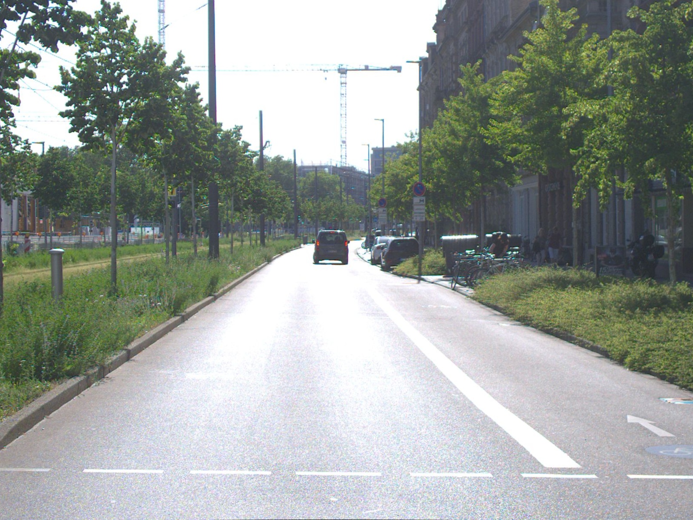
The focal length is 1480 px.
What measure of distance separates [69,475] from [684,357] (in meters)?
9.48

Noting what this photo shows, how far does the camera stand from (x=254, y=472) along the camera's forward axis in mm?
9633

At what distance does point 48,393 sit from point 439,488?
4.89 m

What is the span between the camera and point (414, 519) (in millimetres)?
8194

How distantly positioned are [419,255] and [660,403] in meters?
50.8

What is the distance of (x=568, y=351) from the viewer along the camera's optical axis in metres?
21.3

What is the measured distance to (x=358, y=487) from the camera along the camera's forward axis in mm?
9161

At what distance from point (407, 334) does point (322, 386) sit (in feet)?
27.8

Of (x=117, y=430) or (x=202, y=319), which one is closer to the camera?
(x=117, y=430)

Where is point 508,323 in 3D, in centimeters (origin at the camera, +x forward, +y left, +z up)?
(2798, -305, -118)

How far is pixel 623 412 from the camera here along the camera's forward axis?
13.5 meters

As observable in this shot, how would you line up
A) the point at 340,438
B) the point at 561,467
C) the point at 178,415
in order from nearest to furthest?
the point at 561,467
the point at 340,438
the point at 178,415

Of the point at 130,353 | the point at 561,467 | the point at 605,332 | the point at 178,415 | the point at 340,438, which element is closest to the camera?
the point at 561,467

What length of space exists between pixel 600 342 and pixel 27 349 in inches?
409

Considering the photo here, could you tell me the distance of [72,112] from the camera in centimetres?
2644

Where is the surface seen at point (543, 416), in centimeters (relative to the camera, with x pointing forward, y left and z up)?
(1302, -173, -136)

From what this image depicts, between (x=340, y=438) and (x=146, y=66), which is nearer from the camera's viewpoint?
(x=340, y=438)

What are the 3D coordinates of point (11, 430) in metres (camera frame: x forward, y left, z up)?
(10.84, 2.45, -1.24)

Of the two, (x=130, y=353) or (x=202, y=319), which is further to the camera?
(x=202, y=319)

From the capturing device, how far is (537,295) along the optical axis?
100 ft

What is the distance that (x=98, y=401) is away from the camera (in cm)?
1343

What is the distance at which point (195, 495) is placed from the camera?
28.9 feet

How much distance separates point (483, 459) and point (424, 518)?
93.5 inches
